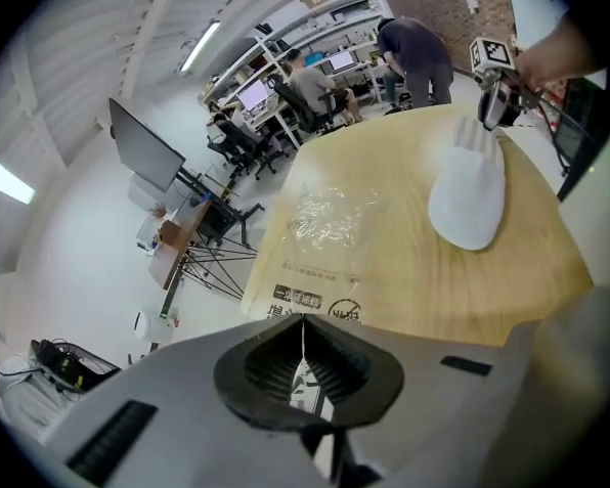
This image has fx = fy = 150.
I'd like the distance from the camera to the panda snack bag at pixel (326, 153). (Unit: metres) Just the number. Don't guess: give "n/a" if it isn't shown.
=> n/a
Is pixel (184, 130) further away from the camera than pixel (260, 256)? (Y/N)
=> Y
